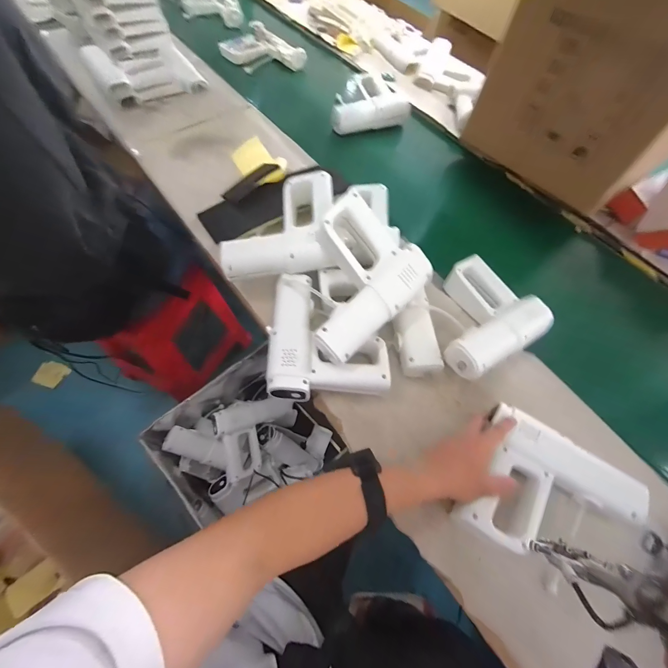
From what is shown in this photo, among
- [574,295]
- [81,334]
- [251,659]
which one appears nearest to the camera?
[251,659]

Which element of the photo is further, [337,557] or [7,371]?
[7,371]

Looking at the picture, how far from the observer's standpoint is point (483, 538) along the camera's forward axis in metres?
0.40

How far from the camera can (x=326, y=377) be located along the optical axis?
18.51 inches

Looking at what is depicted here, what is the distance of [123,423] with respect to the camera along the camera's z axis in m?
1.11

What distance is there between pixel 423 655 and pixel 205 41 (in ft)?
6.14

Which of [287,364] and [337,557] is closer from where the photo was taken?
[287,364]

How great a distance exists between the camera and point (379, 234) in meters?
0.49

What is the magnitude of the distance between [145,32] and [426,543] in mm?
1384

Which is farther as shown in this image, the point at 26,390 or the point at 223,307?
the point at 26,390

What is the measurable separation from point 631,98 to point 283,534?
2.874 feet

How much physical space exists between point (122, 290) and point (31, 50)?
0.43 m

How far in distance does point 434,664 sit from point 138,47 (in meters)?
1.68

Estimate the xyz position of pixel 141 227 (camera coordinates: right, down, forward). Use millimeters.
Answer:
(-429, -237, 699)

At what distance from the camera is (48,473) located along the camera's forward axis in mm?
880

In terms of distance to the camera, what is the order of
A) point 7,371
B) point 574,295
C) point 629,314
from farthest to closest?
point 7,371 → point 574,295 → point 629,314

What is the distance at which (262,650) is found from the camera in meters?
0.41

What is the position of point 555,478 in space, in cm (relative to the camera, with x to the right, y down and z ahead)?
(30.8, 20.1, 43.6)

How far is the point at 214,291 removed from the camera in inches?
37.99

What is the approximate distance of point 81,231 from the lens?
60.1 centimetres

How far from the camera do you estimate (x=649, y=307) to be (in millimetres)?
812

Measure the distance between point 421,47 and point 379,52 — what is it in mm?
136

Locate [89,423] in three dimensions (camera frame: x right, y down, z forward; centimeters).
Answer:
(-86.6, 31.6, 111.1)
